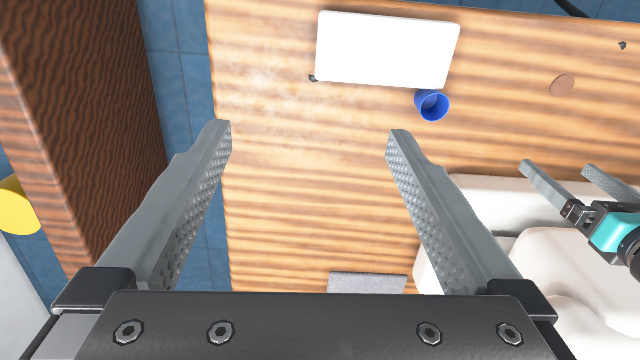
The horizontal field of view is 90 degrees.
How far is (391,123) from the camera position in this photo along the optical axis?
0.829 m

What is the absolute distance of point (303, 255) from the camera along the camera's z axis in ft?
3.540

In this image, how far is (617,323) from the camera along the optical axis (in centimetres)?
54.5

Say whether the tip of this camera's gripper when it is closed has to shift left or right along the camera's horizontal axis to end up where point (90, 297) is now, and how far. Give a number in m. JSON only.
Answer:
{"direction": "left", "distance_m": 0.043}

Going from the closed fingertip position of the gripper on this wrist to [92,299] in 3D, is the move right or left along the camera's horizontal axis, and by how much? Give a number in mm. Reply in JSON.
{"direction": "left", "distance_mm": 42}

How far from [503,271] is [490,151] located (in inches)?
35.51

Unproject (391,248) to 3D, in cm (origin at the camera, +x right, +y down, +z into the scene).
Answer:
(24.0, 23.0, 106.6)

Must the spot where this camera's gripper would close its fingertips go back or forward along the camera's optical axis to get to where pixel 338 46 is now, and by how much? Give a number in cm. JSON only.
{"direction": "forward", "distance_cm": 51.4}

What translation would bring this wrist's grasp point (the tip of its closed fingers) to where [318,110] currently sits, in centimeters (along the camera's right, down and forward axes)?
(0.1, -15.5, 64.1)

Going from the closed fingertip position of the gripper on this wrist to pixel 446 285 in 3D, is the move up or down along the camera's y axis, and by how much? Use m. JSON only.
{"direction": "down", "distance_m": 0.054}

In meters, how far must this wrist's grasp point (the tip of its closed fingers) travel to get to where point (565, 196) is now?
0.342

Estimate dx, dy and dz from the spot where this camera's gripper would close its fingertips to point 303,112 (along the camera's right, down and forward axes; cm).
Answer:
(-3.7, -15.0, 64.4)

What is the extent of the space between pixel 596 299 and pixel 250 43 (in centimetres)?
85.8

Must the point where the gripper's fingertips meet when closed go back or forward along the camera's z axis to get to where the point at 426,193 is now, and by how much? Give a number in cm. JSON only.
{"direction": "back", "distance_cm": 5.1}

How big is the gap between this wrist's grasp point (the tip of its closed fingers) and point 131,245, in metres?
0.102

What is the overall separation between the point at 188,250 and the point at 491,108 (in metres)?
0.880

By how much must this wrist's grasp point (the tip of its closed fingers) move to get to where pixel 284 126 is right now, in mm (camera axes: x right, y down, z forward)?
(-88, -118, 663)

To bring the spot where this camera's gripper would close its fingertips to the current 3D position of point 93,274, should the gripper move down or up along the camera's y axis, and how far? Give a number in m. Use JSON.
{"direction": "down", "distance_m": 0.043}

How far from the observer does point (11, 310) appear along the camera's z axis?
2073 millimetres

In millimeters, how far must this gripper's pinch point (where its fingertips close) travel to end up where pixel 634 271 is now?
347
